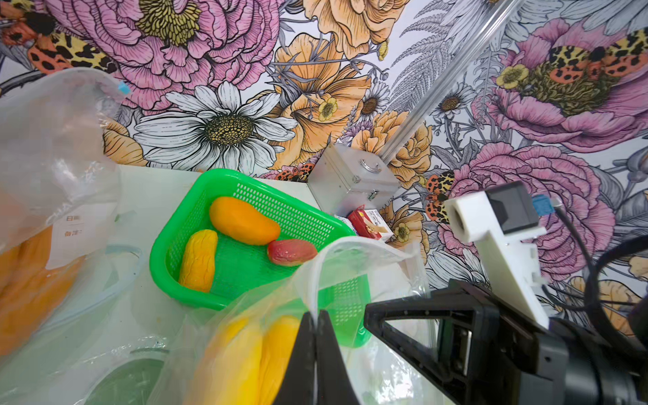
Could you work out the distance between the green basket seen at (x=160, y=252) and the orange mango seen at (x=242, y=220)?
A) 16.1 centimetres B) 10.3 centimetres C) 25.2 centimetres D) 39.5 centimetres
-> A
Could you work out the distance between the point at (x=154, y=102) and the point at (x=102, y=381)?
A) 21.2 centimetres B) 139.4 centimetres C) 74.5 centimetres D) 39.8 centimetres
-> D
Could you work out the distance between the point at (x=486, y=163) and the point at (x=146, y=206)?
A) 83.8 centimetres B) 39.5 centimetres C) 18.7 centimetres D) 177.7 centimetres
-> A
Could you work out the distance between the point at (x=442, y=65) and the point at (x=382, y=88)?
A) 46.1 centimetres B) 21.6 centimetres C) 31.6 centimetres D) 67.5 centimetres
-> B
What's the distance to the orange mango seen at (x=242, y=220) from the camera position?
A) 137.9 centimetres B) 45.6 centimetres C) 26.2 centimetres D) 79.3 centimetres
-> B
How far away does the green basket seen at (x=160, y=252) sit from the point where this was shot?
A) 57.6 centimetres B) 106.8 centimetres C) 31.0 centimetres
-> C
